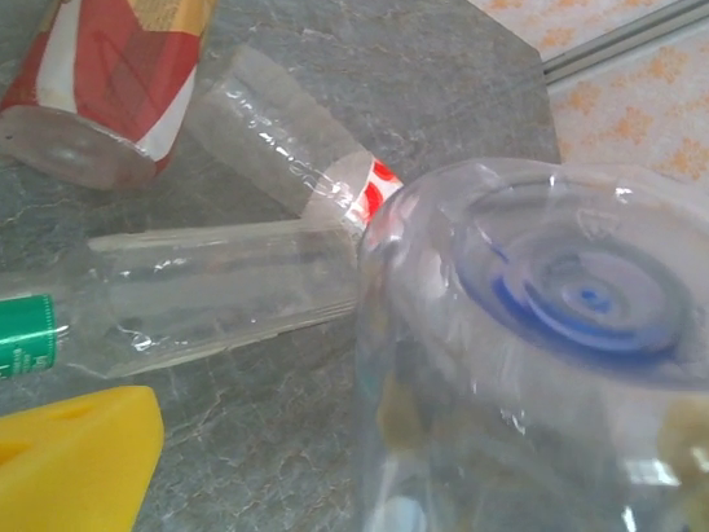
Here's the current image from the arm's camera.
Splitting the photo into two halves along a vertical line through the gripper, is the orange-labelled bottle at (111, 40) missing from the left or right part?
[1] left
[2] right
[2] right
Would tapping the orange-labelled bottle at (111, 40) from the right move it closer to the middle of the image?
[1] yes
[2] no
[2] no
